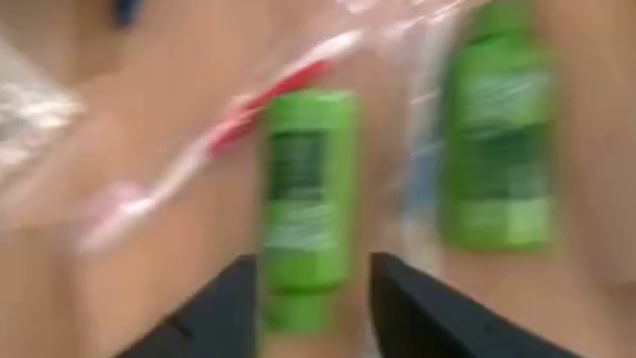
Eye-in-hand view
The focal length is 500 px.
> Does a 16 mm opening suffice to grasp the green bottle at 499,96 across its width? True or false?
false
> Find the depth of the green bottle at 499,96.
178 mm
